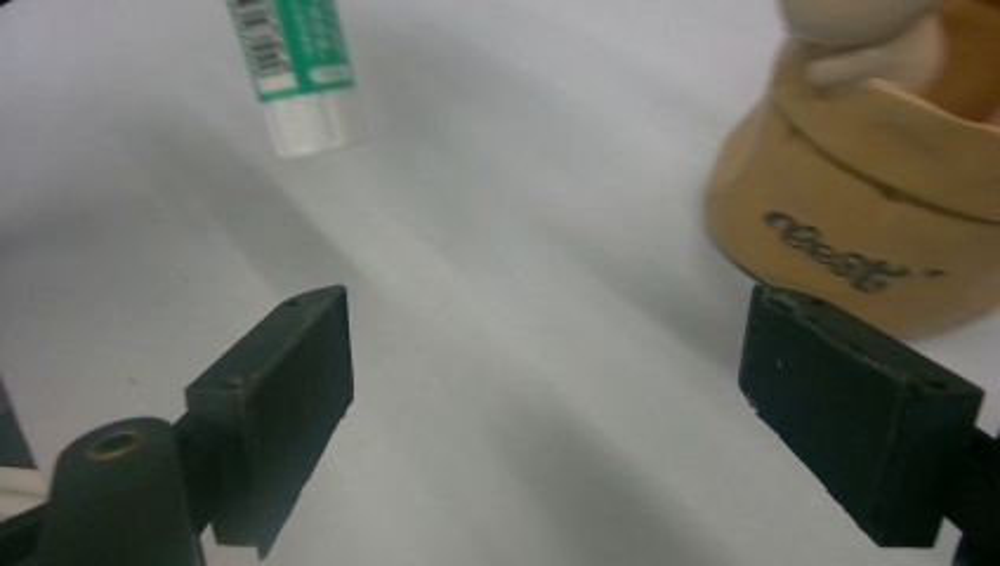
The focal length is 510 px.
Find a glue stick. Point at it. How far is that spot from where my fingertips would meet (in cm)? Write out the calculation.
Where the fingertips would meet: pixel (539, 321), depth: about 11.2 cm
Glue stick: pixel (288, 34), depth: about 11.3 cm
Forward = object depth - fingertip depth = 11.3 - 11.2 = 0.1 cm
Right of the fingertips: about -5.6 cm
Down from the fingertips: about -6.4 cm
Total distance = sqrt(forward^2 + right^2 + down^2) = sqrt(0.1^2 + (-5.6)^2 + (-6.4)^2) = 8.5 cm
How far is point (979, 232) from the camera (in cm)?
10.3
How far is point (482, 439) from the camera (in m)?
0.153
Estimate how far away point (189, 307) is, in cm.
19.3
